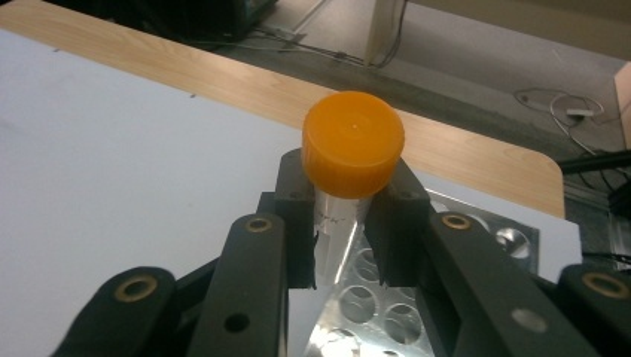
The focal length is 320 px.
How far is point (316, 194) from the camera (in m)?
0.074
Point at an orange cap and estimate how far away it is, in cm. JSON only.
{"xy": [353, 137], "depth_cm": 6.0}
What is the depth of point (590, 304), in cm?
5.2
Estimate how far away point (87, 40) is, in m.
0.446
